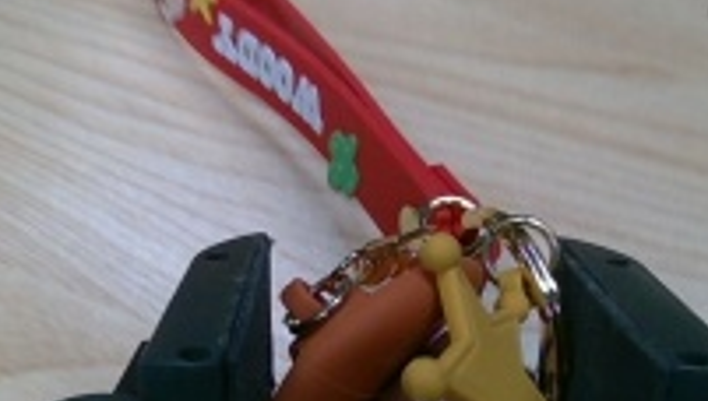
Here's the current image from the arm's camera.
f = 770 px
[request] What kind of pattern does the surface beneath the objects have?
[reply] Pale wood grain
[request] How far is the surface at 135,142 from me, looking through this camera? No need to be exact. Use a full sentence.
[reply] Along the camera's viewing axis, the surface at 135,142 is 15 cm out.
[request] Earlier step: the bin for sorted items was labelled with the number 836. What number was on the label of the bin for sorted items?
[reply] 836
[request] between the surface at 241,395 and the red strap seen at 290,65 which is further from camera
Use a full sentence.
[reply] Of the surface at 241,395 and the red strap seen at 290,65, the one with the larger depth is the red strap seen at 290,65.
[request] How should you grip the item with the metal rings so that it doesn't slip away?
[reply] Close firmly around its thick brown part
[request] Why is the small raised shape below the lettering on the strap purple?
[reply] That small raised shape is actually green, not purple.
